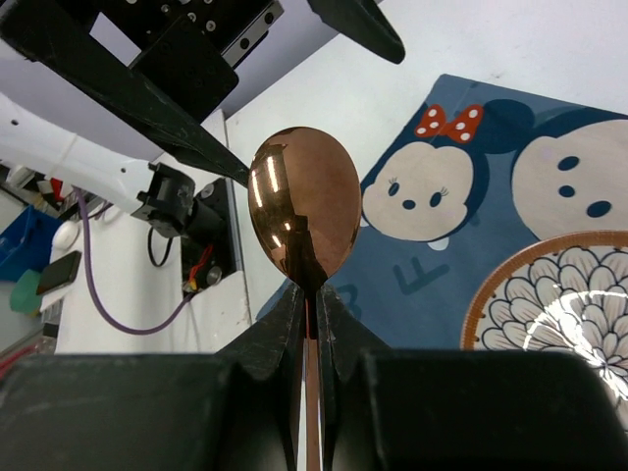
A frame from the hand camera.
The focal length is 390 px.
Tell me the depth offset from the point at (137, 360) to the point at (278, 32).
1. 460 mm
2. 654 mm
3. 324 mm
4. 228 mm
2
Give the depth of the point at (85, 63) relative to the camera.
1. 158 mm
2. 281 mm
1
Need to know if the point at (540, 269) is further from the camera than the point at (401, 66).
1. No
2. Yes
1
